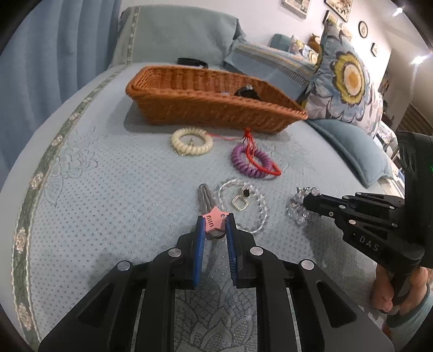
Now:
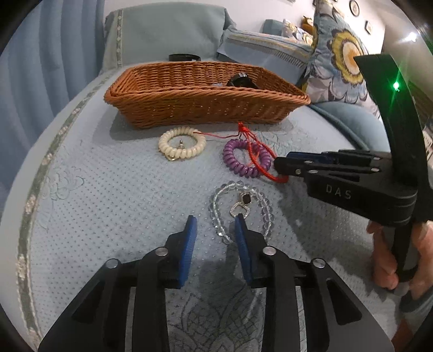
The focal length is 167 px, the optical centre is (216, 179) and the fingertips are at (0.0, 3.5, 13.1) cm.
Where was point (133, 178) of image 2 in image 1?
[147, 166]
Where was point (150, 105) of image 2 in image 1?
[167, 104]
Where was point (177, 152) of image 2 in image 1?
[188, 148]
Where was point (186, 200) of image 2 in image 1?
[194, 189]
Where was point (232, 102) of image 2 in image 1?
[239, 111]
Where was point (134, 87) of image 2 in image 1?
[149, 85]
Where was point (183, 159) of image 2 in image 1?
[193, 155]
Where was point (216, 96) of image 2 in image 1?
[226, 104]
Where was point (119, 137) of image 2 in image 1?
[133, 129]
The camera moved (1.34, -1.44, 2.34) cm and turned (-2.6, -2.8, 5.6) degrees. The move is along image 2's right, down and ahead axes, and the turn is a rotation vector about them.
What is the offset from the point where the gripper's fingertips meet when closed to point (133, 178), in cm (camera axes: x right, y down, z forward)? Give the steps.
Same point in image 1: (147, 166)
Lens distortion: too large to triangulate
Estimated depth ≈ 15.0 cm
Right of the camera ≈ -8.1 cm
Down from the camera ≈ -0.1 cm
Offset = (right, down, depth) - fingertips = (-8.1, -0.1, 15.0) - (0.0, 3.5, 13.1) = (-8.1, -3.6, 1.9) cm
Between the fingers? no
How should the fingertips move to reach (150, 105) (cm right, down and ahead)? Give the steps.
Same point in image 1: (167, 104)
Lens distortion: too large to triangulate
Estimated depth ≈ 16.5 cm
Right of the camera ≈ -7.4 cm
Down from the camera ≈ -8.3 cm
Offset = (right, down, depth) - fingertips = (-7.4, -8.3, 16.5) - (0.0, 3.5, 13.1) = (-7.4, -11.8, 3.4) cm
Between the fingers? no
